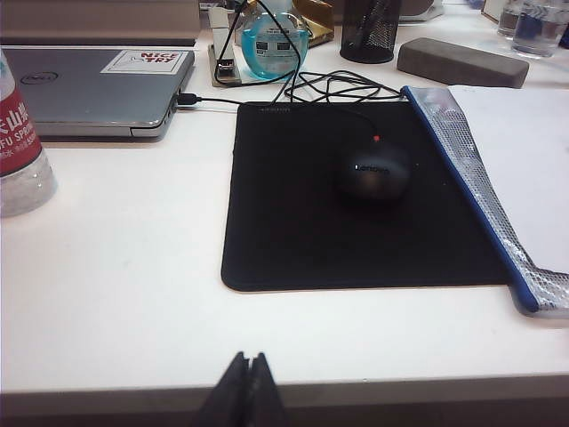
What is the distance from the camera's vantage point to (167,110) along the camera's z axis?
1.394 ft

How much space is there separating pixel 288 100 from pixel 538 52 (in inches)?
17.93

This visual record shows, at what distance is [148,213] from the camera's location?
12.58 inches

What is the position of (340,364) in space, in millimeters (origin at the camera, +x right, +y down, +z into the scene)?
(28, 83, 221)

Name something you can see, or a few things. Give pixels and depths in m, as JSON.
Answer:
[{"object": "laptop", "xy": [99, 89], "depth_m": 0.454}, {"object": "mouse", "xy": [372, 174], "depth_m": 0.320}]

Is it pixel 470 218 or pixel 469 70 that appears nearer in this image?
pixel 470 218

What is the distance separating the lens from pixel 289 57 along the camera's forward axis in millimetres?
532

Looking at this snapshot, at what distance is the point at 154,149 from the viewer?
1.303 feet

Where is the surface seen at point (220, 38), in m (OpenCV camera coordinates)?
(-0.093, -0.236, 0.553)

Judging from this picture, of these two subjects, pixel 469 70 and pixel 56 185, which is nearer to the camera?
pixel 56 185

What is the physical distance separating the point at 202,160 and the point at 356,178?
152 millimetres

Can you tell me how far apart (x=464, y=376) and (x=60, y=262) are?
0.262 metres

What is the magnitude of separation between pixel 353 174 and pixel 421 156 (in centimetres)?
10.8

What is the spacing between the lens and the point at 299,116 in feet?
1.508

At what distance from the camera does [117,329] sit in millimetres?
235

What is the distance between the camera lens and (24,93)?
1.440 ft

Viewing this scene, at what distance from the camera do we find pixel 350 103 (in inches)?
19.27

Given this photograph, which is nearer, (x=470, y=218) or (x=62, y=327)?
(x=62, y=327)
